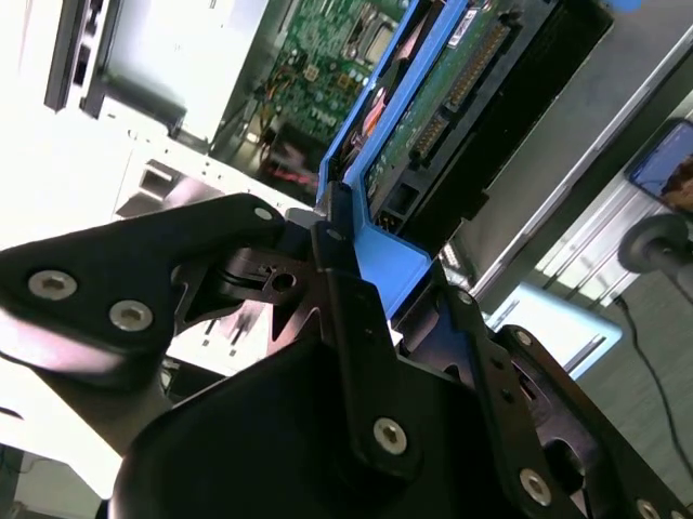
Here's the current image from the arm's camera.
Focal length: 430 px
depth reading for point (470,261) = 388 millimeters
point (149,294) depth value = 73 millimeters
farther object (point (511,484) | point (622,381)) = point (622,381)
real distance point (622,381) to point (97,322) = 2217 millimeters
